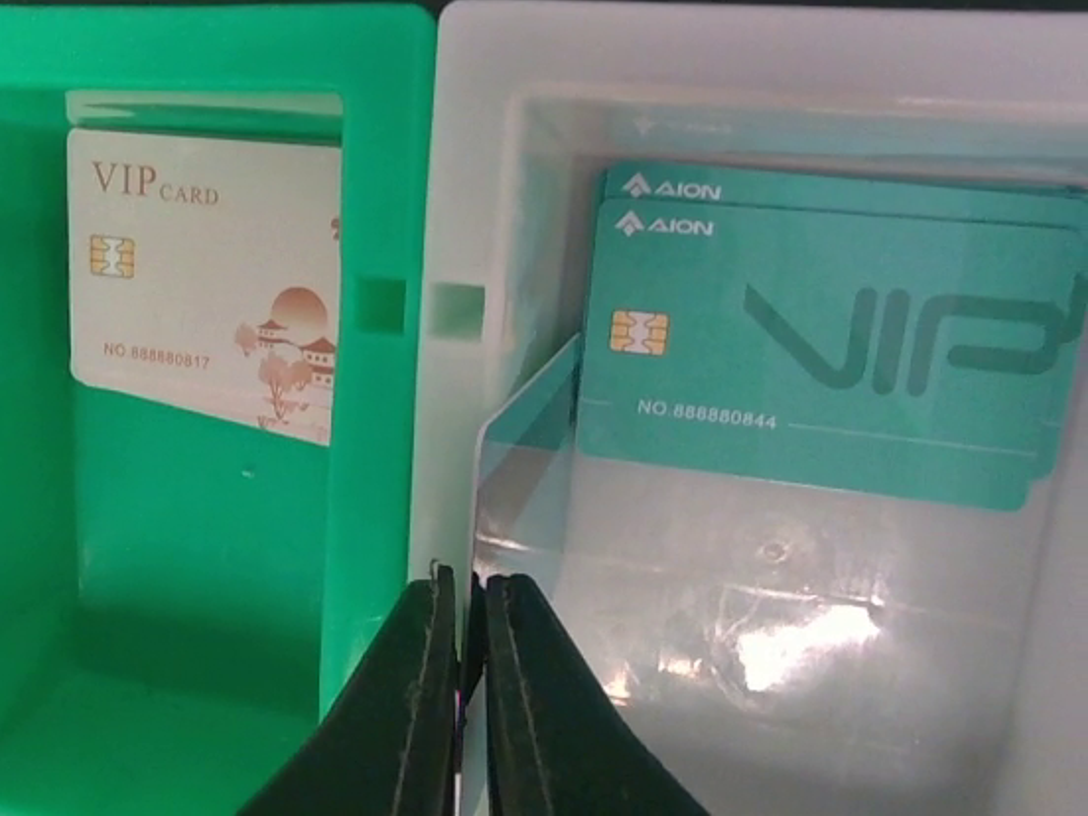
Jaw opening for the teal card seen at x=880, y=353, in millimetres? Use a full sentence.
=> A grasp on the teal card seen at x=880, y=353 requires a jaw opening of about 54 mm.
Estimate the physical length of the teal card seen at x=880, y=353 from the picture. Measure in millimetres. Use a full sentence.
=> In the real world, the longest dimension of the teal card seen at x=880, y=353 is about 90 mm.
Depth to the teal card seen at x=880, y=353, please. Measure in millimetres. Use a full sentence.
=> The camera sees the teal card seen at x=880, y=353 at a depth of 148 mm.
